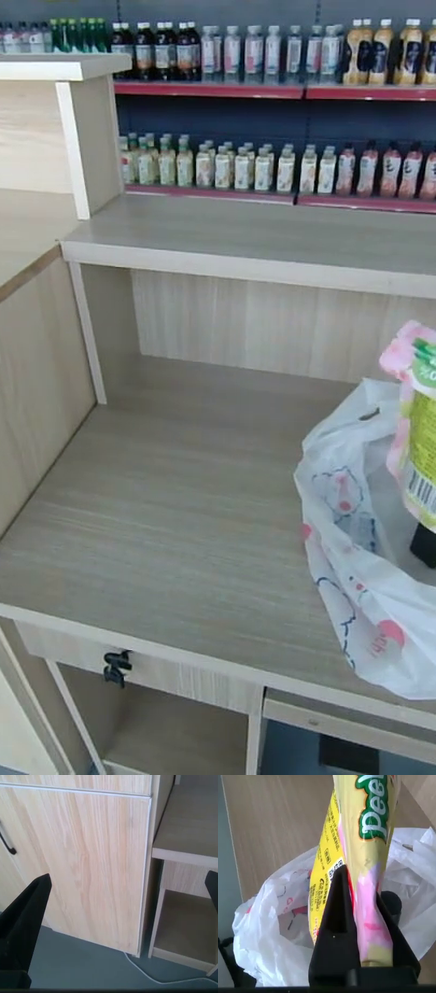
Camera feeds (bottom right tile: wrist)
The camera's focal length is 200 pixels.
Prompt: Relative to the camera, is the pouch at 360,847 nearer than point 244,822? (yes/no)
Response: yes

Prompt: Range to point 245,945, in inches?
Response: The depth is 9.1 inches.

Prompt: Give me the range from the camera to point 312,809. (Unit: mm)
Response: 461 millimeters, roughly.

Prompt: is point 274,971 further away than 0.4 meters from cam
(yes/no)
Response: no

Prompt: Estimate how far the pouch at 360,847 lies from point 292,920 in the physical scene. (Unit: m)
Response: Straight line: 0.295 meters.

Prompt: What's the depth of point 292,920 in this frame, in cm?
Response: Around 34.9 centimeters.

